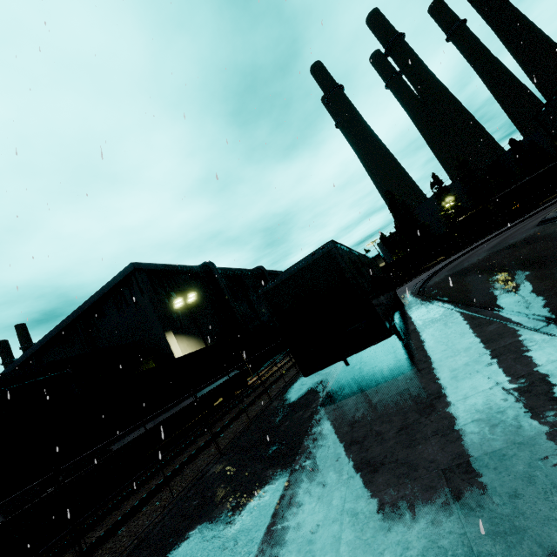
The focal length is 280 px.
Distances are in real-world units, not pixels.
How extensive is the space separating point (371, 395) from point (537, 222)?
3236cm

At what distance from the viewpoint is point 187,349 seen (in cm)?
2889

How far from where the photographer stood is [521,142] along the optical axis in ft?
185

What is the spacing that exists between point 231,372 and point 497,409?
18.1 meters

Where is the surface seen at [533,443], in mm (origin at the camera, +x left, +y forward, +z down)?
(-2619, 2855, 1691)

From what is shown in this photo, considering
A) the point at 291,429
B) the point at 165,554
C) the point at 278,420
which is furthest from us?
the point at 278,420

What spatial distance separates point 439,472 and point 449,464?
16 cm

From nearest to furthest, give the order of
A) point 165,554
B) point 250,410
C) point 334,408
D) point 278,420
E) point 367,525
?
point 367,525 → point 165,554 → point 334,408 → point 278,420 → point 250,410

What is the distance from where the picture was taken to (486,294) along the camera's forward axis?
433 inches

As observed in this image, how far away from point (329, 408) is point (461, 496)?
4661 millimetres

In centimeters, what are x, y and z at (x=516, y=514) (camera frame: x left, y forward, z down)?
(-195, 229, 194)

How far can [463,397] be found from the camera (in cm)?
436

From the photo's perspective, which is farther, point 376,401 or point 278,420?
point 278,420

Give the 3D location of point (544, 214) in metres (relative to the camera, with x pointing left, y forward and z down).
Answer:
(-30.45, 31.89, -7.32)

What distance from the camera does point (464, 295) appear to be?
13.0 m

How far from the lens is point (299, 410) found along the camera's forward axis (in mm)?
10273

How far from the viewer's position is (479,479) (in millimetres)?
2793

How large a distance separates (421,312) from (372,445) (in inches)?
406

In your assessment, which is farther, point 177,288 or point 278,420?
point 177,288

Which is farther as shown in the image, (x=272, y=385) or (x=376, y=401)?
(x=272, y=385)

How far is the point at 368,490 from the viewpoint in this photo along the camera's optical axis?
11.5 feet

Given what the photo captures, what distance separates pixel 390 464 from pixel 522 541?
1788mm

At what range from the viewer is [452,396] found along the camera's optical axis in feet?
15.0
